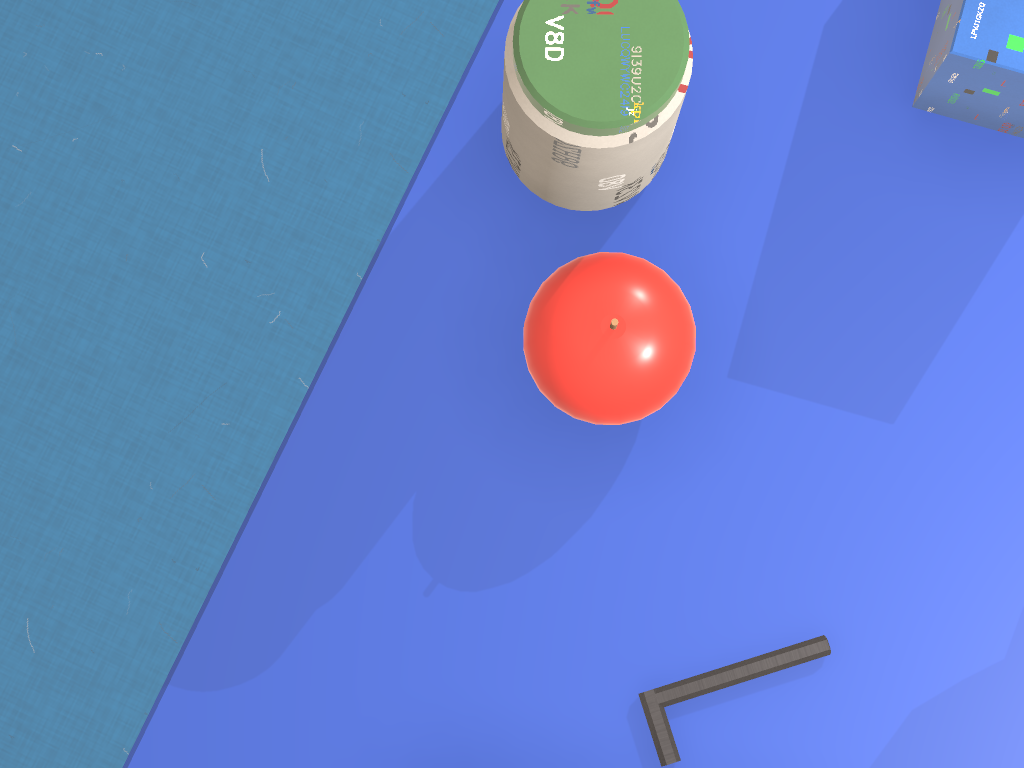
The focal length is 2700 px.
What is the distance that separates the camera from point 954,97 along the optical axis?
1.008 metres

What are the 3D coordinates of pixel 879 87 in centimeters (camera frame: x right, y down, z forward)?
(14.1, -11.4, 103.8)

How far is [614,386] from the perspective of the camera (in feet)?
3.177

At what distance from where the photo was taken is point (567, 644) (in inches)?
39.71

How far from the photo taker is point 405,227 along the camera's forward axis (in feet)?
3.375

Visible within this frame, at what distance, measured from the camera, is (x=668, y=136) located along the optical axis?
96.4 centimetres

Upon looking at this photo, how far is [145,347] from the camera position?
1822 millimetres

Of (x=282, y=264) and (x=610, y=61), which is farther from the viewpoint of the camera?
(x=282, y=264)

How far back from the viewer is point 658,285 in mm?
976

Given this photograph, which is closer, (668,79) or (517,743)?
(668,79)

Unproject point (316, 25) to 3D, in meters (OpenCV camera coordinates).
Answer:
(-0.134, -0.246, 1.853)

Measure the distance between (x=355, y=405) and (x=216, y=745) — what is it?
13.7cm

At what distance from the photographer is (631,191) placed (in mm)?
1010

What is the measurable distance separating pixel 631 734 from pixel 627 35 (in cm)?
26.8

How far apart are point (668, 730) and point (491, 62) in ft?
0.863

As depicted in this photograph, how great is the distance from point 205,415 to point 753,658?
2.846 ft

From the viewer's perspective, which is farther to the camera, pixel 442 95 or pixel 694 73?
pixel 442 95
